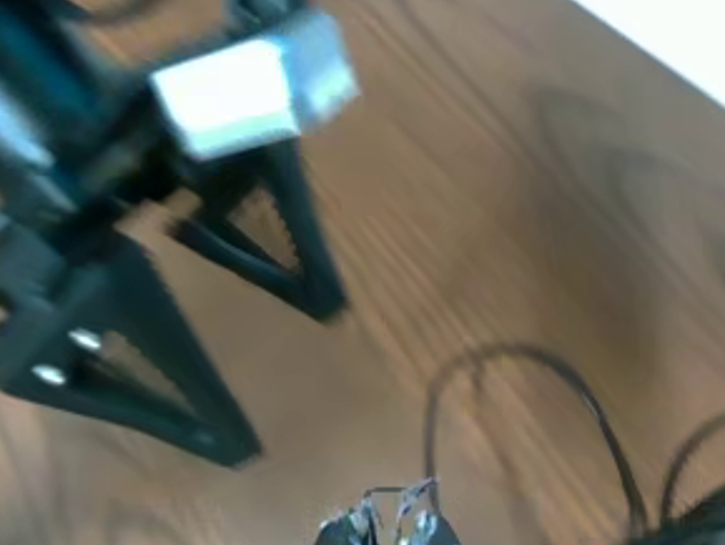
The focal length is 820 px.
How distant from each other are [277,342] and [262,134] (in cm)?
40.8

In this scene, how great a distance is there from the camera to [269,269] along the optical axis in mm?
327

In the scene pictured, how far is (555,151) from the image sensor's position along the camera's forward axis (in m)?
0.666

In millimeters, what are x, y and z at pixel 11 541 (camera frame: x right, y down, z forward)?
(-250, 192, 574)

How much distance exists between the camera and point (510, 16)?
0.745 meters

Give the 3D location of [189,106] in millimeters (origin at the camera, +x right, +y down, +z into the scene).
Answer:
(-47, -45, 222)

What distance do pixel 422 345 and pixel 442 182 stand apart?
0.478 feet

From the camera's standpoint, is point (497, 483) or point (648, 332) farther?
point (648, 332)

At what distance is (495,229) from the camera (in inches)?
25.14

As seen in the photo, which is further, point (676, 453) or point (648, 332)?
point (648, 332)

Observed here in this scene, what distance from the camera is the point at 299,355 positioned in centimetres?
61.1

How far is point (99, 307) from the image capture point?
225mm

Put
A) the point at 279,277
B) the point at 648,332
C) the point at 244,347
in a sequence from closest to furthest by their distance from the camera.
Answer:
1. the point at 279,277
2. the point at 648,332
3. the point at 244,347

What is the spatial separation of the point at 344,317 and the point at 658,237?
0.806 ft

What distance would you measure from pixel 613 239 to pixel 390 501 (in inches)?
10.22

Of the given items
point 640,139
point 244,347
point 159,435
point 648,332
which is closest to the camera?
point 159,435

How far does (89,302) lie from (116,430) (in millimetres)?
409

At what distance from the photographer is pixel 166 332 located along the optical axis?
232 mm

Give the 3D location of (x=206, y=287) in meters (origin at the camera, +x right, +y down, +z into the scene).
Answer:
(-0.124, 0.012, 0.652)

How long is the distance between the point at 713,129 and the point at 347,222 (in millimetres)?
305

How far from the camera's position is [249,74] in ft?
0.704

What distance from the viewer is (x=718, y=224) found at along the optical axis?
0.614m

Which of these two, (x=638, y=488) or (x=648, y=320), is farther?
(x=648, y=320)
